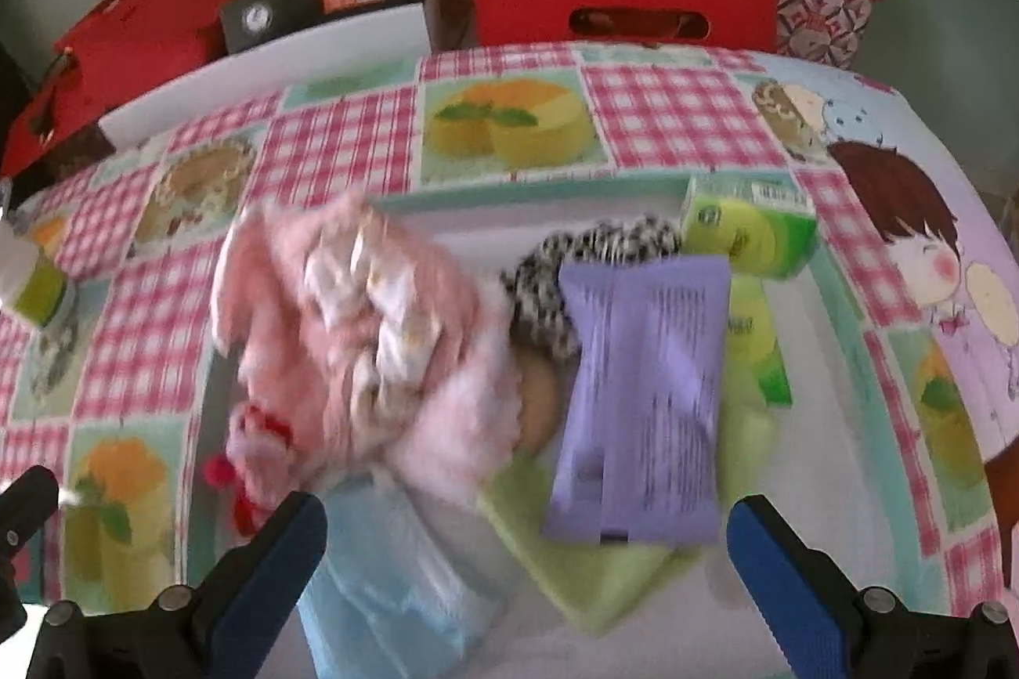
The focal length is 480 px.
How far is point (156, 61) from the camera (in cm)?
31.8
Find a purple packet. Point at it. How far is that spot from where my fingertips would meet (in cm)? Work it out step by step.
Where the fingertips would meet: at (526, 487), depth ~ 12.9 cm
Purple packet: at (637, 461), depth ~ 15.4 cm
Forward = object depth - fingertip depth = 15.4 - 12.9 = 2.5 cm
Right of the fingertips ~ 3.7 cm
Down from the fingertips ~ -0.1 cm
Distance = sqrt(forward**2 + right**2 + down**2) = sqrt(2.5**2 + 3.7**2 + (-0.1)**2) = 4.5 cm
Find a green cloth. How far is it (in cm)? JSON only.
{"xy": [594, 585], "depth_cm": 15.2}
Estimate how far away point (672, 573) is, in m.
0.167
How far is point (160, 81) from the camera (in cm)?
33.8
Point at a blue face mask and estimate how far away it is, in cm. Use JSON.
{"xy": [389, 613], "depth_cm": 14.7}
